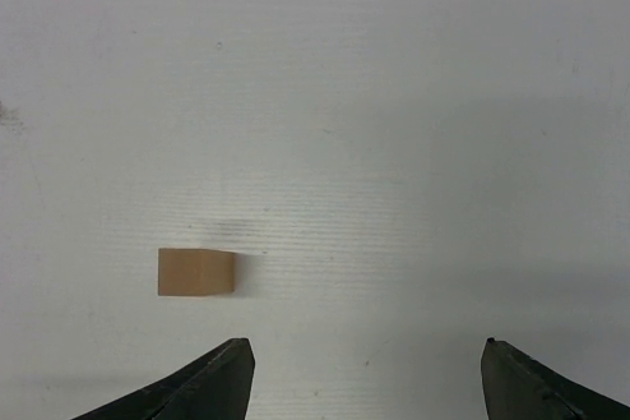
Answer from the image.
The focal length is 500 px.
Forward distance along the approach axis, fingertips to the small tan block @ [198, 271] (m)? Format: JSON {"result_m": 0.089}
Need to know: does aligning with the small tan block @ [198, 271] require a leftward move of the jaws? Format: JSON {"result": true}
